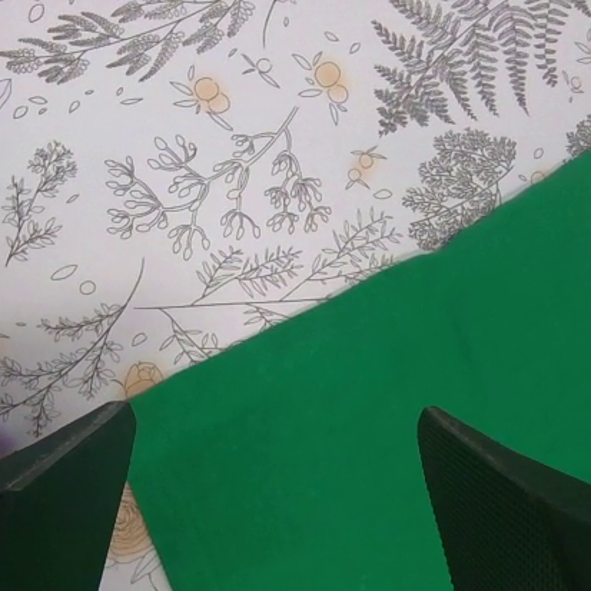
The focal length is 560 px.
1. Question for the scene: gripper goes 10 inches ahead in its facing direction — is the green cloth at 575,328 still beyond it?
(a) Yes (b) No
b
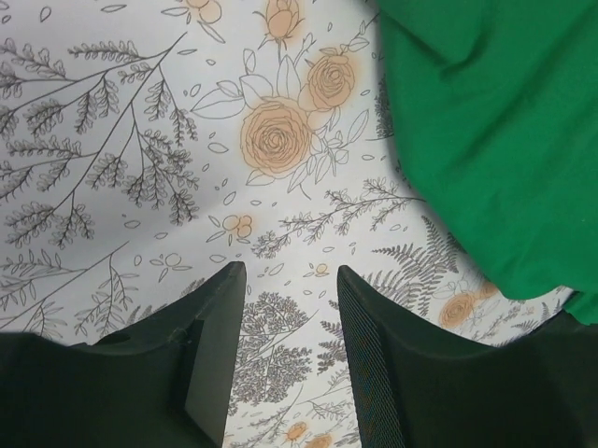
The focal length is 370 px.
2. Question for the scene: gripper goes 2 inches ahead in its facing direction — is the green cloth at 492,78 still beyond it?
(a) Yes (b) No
a
